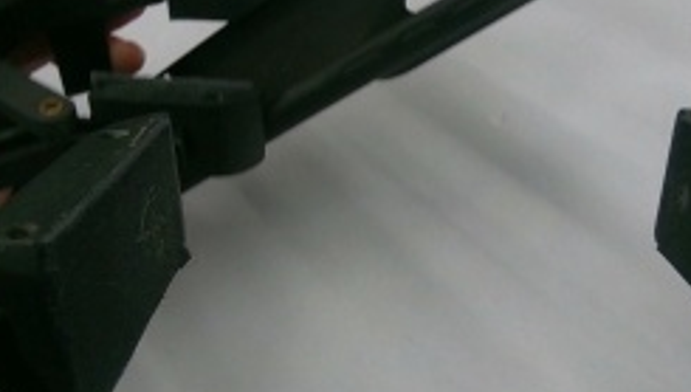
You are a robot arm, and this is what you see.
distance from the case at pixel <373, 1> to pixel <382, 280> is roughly 98 mm
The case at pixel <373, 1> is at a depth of 179 mm.
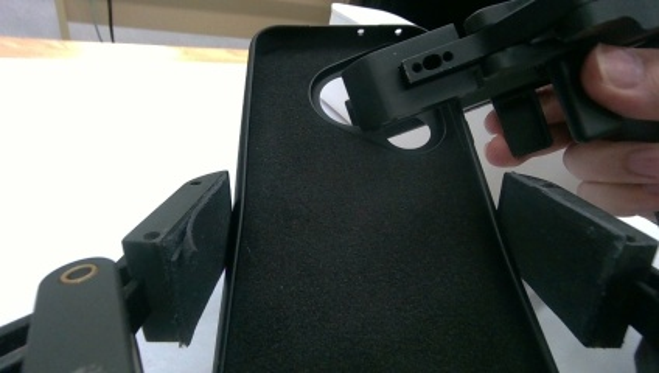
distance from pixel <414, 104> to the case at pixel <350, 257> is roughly 46 mm
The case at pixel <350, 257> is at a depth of 87 mm.
